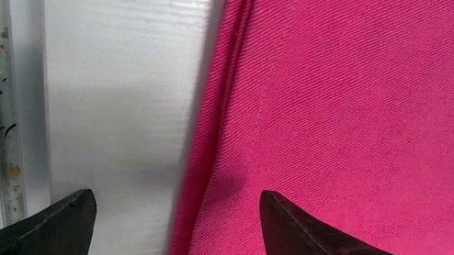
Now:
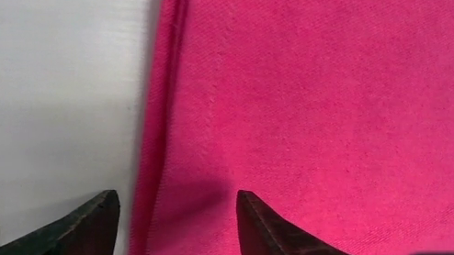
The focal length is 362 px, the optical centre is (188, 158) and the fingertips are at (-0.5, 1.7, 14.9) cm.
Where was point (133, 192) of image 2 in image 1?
[181, 186]
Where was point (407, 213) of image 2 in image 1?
[417, 211]
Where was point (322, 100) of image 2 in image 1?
[354, 105]
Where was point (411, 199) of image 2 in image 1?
[421, 198]
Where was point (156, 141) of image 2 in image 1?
[208, 139]
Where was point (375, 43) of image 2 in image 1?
[404, 55]
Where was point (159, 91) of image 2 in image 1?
[215, 93]
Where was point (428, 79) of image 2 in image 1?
[446, 89]
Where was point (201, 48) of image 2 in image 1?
[258, 54]
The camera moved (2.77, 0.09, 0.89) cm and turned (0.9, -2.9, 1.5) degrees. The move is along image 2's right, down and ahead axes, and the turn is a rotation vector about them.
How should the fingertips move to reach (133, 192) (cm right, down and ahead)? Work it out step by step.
Match in image 1: (181, 186)
Lens distortion: small
Corrected for the turn = (181, 186) rotated by (-0.9, 2.9, -1.5) degrees = (200, 192)
Shift in x = 200 - 133 = 67 px
Pixels from centre = 200 - 188 = 12 px
Depth = (focal length * move right - pixels from centre * move ahead) / shift = (362 * 2.77 - 12 * 0.89) / 67 = (1002.74 - 10.68) / 67 = 992.06 / 67 = 14.8 cm
Right of the camera = (x - centre x) * depth / focal length = (133 - 188) * 14.8 / 362 = -2.2 cm
Down from the camera = (y - centre y) * depth / focal length = (192 - 158) * 14.8 / 362 = 1.4 cm
From the fingertips = (right, down, depth) - fingertips = (-2.2, 1.4, 14.8) - (-0.5, 1.7, 14.9) = (-1.7, -0.3, -0.1) cm
Between the fingers? yes
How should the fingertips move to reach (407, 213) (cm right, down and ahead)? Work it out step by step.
Match in image 1: (417, 211)
Lens distortion: small
Corrected for the turn = (417, 211) rotated by (-0.9, 2.9, -1.5) degrees = (446, 212)
Shift in x = 446 - 407 = 39 px
Pixels from centre = 446 - 188 = 258 px
Depth = (focal length * move right - pixels from centre * move ahead) / shift = (362 * 2.77 - 258 * 0.89) / 39 = (1002.74 - 229.62) / 39 = 773.12 / 39 = 19.8 cm
Right of the camera ~ 12.2 cm
Down from the camera ~ 3.0 cm
From the fingertips = (right, down, depth) - fingertips = (12.2, 3.0, 19.8) - (-0.5, 1.7, 14.9) = (12.7, 1.3, 4.9) cm
Between the fingers? no
